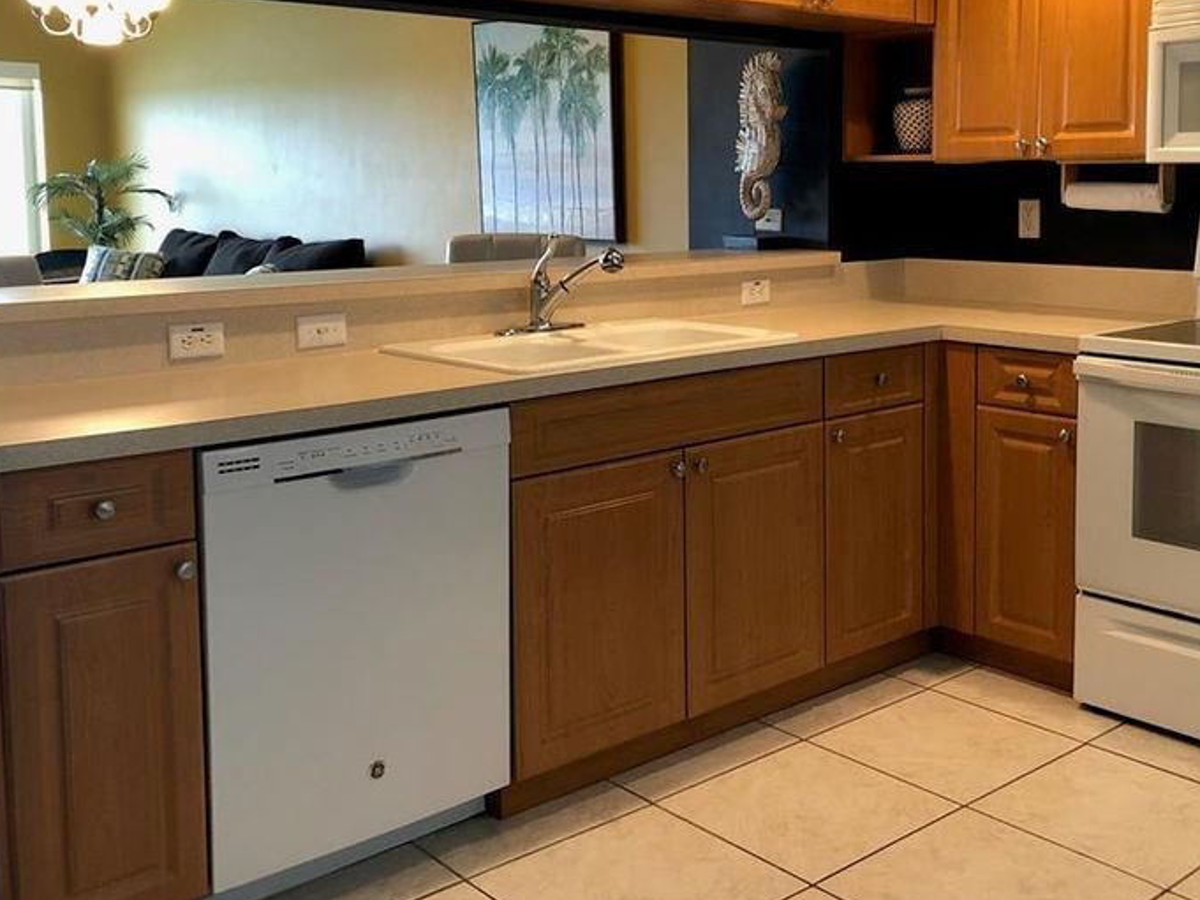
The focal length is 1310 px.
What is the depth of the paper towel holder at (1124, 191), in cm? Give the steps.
Opposite edges: (1060, 189), (1176, 190)
True span ≈ 30.6 cm
Span in pixels = √((1176 - 1060)² + (190 - 189)²) = 116 px
Depth = focal length · true span / span in pixels = 1310 · 30.6 / 116 = 345.6 cm
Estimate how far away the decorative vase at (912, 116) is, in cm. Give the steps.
Opposite edges: (912, 87), (912, 155)
True span ≈ 19.8 cm
Span in pixels = 155 - 87 = 68 px
Depth = focal length · true span / span in pixels = 1310 · 19.8 / 68 = 381.4 cm
